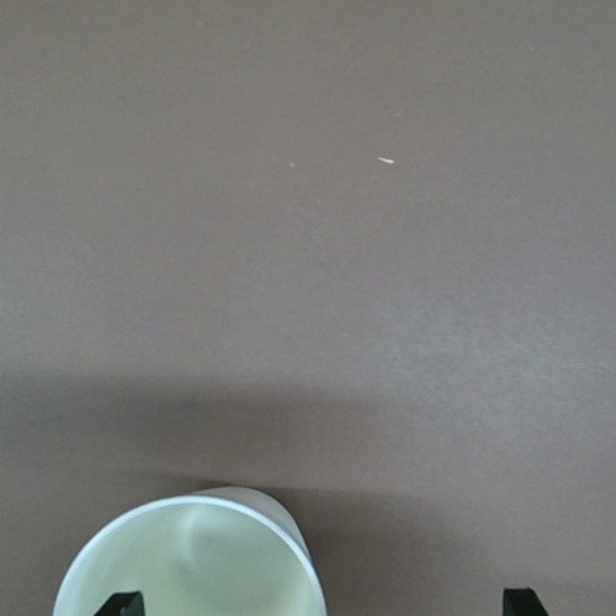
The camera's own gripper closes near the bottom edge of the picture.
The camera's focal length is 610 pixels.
Which way, and how far, should the hand shift sideways to be centered on the white cup at pixel (214, 558), in mm? Use a full sentence. Answer: The horizontal offset in the image from the tool tip to the white cup at pixel (214, 558) is 49 mm left.
How much approach distance remains between the fingertips and the white cup at pixel (214, 558), in mm? Use a full sentence. Answer: The forward distance from the fingertips along the gripper's pointing direction to the white cup at pixel (214, 558) is 79 mm.
